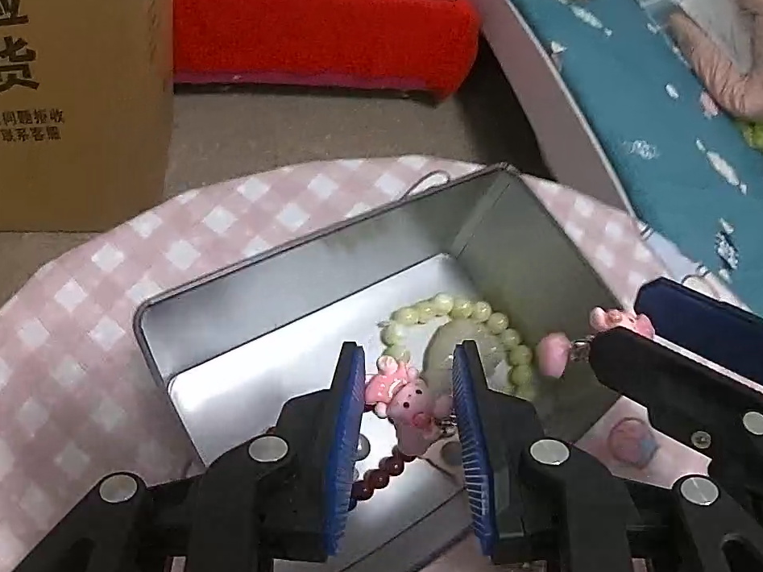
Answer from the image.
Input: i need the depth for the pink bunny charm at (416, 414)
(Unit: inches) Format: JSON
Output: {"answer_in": 5.0}
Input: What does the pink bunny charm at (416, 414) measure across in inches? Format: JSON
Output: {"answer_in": 0.6}
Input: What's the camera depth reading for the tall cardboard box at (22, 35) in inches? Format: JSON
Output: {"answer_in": 20.0}
